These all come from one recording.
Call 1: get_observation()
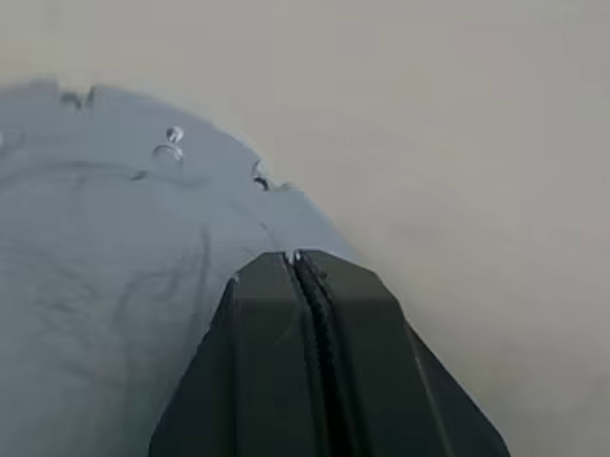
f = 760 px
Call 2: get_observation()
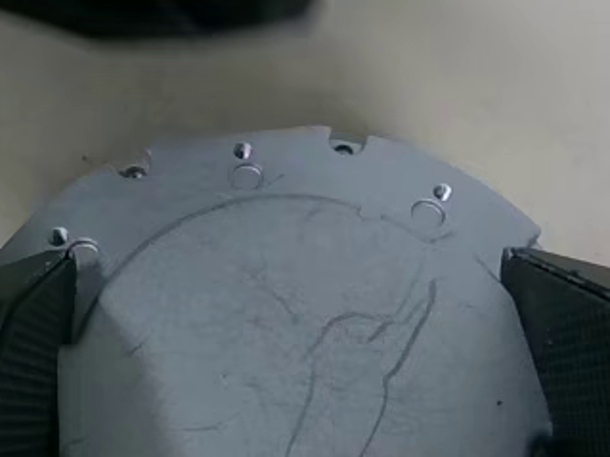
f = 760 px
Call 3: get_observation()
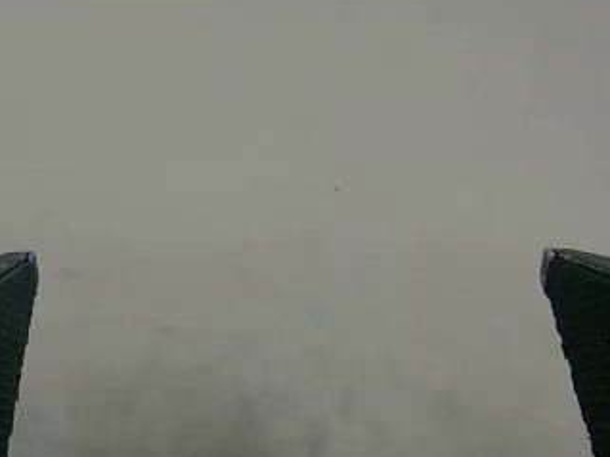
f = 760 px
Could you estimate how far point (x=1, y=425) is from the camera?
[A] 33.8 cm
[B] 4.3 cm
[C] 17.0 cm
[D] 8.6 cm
D
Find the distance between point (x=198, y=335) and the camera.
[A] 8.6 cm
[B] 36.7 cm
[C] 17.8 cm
C
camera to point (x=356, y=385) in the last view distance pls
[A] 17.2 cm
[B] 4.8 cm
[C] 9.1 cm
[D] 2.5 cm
A
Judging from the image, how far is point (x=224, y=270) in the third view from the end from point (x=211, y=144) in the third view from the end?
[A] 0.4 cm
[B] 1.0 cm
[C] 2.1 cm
C
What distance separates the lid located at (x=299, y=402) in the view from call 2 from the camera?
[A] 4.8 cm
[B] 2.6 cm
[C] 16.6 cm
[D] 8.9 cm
D
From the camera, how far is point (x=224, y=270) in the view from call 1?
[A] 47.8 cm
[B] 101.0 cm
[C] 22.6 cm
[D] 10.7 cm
D
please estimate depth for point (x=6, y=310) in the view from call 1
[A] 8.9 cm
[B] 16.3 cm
A
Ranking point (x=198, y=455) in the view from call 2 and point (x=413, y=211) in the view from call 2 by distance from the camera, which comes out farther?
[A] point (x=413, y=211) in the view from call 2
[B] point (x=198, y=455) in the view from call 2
A
